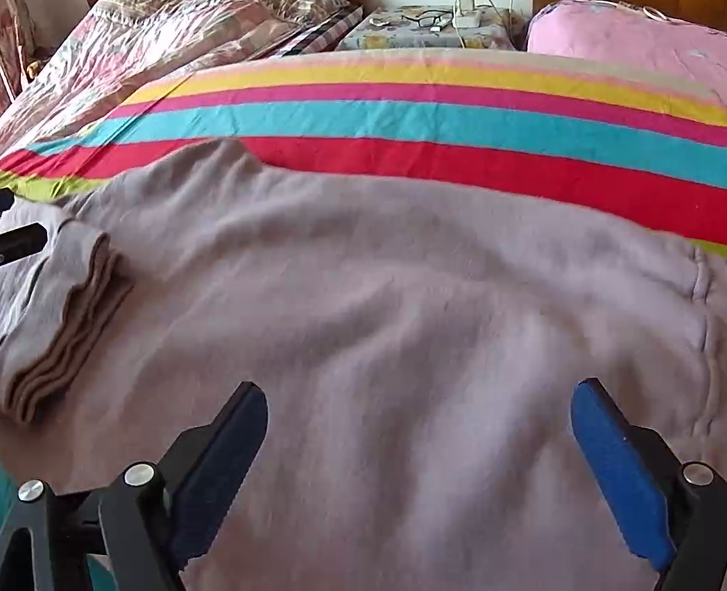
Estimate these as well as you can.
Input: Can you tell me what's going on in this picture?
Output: A gripper with blue-padded fingers is held over a mauve garment spread on a colourful striped cover, with pillows or bedding and a small cloth-covered table behind.
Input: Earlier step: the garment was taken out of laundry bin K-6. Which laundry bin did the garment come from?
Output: It came from laundry bin K-6.
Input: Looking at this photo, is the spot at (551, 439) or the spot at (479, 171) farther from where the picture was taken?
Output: spot at (479, 171)
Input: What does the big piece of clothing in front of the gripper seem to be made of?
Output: Soft fleece-like fabric
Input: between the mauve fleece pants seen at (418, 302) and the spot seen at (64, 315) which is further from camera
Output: spot seen at (64, 315)
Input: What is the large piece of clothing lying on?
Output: It is lying on a cover with bright stripes.
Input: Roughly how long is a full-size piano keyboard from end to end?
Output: About 1.2 metres
